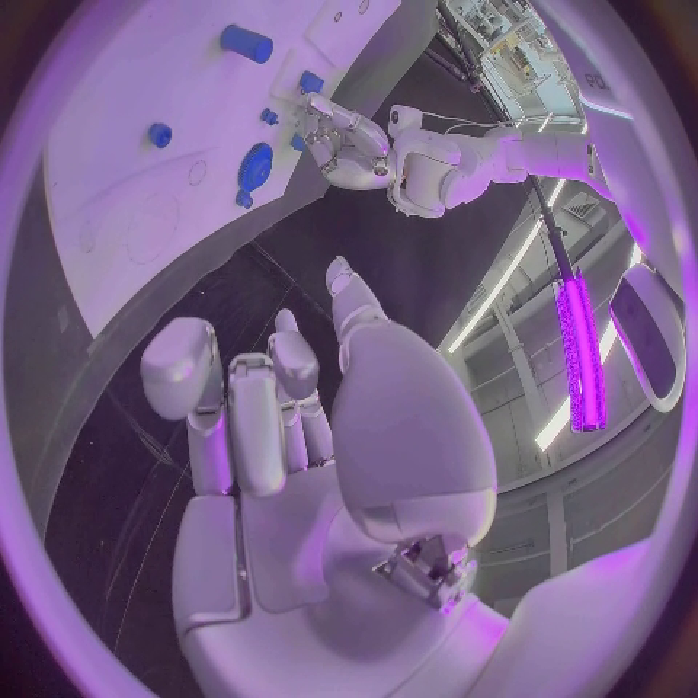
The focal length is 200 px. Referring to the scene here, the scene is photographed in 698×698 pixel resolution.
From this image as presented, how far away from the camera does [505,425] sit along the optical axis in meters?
1.996

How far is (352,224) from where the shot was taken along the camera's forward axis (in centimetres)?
98.0

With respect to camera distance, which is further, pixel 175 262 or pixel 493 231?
pixel 493 231

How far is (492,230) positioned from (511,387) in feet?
6.492

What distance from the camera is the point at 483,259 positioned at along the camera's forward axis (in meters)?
1.077

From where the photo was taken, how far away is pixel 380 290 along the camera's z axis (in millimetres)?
1141

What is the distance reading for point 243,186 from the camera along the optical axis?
0.688 feet

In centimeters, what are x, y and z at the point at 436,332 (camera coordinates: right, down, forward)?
(66.9, -9.3, 128.0)

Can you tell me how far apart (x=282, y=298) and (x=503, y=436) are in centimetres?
282.1

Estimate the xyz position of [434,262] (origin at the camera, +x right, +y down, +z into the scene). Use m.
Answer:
(0.568, -0.426, 1.084)

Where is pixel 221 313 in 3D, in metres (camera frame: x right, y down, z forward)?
(-0.478, -0.114, 0.692)

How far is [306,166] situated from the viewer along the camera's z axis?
380mm

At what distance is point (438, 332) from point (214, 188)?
138.6cm

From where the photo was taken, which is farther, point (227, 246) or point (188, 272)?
point (227, 246)

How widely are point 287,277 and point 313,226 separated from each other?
0.259 m

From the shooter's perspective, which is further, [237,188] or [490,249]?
[490,249]

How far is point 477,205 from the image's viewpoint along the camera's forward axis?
0.932 meters

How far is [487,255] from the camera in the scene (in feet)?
3.494

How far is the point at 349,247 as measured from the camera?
1.030 m

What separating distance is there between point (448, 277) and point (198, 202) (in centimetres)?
130.6

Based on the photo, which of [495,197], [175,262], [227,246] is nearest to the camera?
[175,262]

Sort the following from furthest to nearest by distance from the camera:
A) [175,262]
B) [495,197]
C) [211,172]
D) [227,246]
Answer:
[495,197] → [227,246] → [175,262] → [211,172]

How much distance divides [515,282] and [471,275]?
7.418 ft
